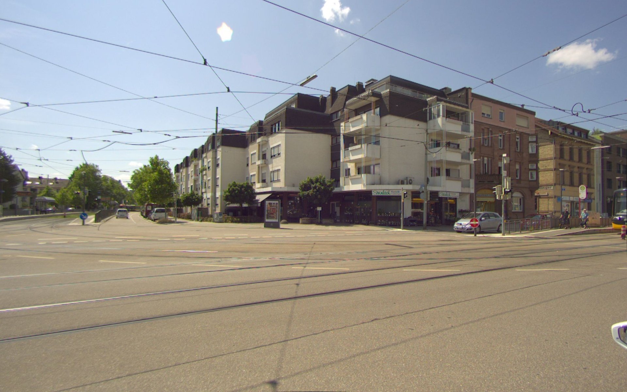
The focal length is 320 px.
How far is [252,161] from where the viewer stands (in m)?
42.8

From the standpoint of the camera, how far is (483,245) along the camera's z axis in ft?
45.6

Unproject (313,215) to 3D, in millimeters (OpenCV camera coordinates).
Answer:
(-284, 1652, 32549)

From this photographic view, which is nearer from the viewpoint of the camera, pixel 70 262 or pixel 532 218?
pixel 70 262

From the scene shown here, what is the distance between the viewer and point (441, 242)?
14.7 m

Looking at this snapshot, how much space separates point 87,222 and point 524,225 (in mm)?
35142

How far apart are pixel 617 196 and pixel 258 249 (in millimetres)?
28474

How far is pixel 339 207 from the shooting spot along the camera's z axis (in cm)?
3646

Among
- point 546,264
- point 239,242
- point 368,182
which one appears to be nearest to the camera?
point 546,264

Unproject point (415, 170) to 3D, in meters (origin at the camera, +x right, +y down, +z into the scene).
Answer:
(9.89, -2.66, 31.99)

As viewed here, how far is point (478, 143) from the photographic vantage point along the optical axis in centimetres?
3757

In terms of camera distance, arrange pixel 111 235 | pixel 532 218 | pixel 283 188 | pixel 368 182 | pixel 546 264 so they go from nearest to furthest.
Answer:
1. pixel 546 264
2. pixel 111 235
3. pixel 532 218
4. pixel 368 182
5. pixel 283 188

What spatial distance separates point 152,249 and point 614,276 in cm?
1299

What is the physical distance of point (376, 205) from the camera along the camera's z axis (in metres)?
31.8

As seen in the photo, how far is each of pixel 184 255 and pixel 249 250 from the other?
220 centimetres

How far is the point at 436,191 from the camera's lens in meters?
31.2

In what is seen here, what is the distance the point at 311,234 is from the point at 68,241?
11.2m

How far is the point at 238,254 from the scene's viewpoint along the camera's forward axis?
10161 millimetres

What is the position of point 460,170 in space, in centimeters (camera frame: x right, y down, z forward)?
(1614, -303, 3582)

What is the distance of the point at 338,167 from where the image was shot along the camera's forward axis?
36781 millimetres

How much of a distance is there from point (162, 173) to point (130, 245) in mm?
27085

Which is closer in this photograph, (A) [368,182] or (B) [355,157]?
(A) [368,182]

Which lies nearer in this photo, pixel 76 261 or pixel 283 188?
pixel 76 261
